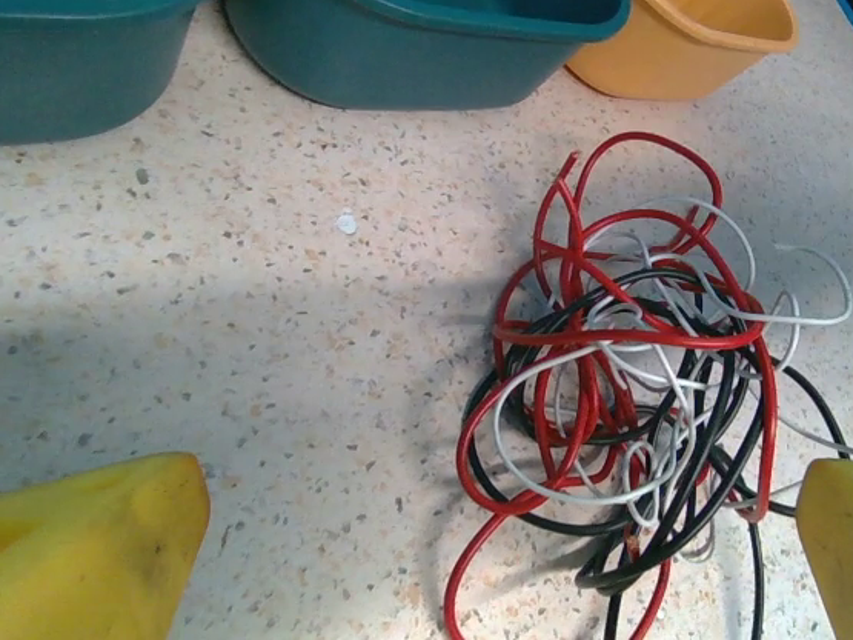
1. need to line up on the orange bin seen at column 712, row 10, how much each way
(in meters) Round it. Answer in a sentence.
Move 0.14 m right and 0.05 m up to align with the orange bin seen at column 712, row 10.
2. left shift needed to align gripper with the dark teal bin seen at column 371, row 5?
Yep.
3. Would a 0.6 m advance of the TCP along its approach vector fall short of the orange bin seen at column 712, row 10?
Nope.
4. Tool tip moves 0.05 m along its heading. Still short of the dark teal bin seen at column 371, row 5 afterwards?
Yep.
5. How far should the fingers shift up or down, in the wrist frame, to be in line with the dark teal bin seen at column 371, row 5 in meters? Round it. Tell me briefly.
Should be 0.06 m up.
